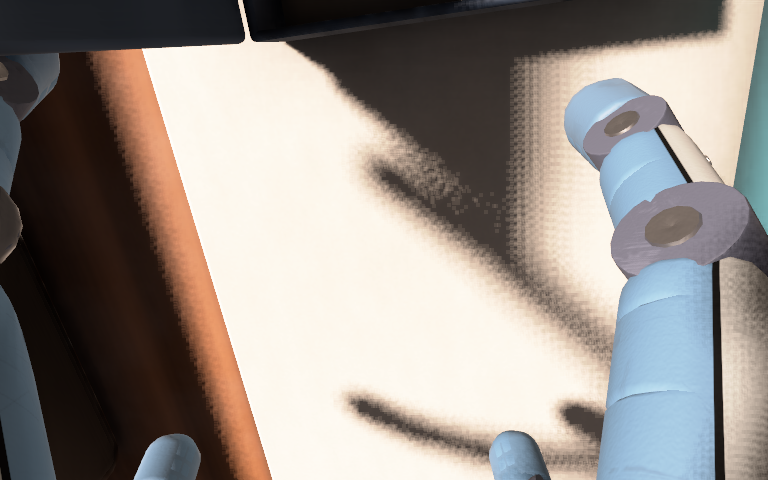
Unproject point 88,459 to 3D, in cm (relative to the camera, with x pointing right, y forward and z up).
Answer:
(-15.0, 23.5, -11.2)

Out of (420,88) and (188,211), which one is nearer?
(420,88)

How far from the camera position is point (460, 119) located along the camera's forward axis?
172 millimetres

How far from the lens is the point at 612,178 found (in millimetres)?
82

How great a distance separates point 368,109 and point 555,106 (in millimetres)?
68

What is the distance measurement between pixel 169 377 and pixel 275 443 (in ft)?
0.22

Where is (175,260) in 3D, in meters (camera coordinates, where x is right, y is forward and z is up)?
(-0.098, 0.217, -0.010)

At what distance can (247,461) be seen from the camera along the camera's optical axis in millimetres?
265

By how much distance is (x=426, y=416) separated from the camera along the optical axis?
230 millimetres

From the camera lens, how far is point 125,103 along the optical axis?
19.0cm

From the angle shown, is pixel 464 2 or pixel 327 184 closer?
pixel 464 2

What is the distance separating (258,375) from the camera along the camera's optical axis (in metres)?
0.23

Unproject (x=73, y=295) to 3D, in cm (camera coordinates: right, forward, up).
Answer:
(-15.6, 23.1, -2.8)

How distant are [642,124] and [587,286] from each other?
0.397 feet

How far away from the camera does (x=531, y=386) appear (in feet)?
0.71

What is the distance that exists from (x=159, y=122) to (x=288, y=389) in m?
0.14

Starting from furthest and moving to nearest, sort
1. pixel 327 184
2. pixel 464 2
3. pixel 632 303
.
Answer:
pixel 327 184, pixel 464 2, pixel 632 303

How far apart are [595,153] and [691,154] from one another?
0.02 metres

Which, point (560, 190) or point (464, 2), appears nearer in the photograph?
point (464, 2)

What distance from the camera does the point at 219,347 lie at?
0.23 m

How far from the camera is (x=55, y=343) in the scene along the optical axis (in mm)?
221

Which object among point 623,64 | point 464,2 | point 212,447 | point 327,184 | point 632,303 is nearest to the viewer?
point 632,303
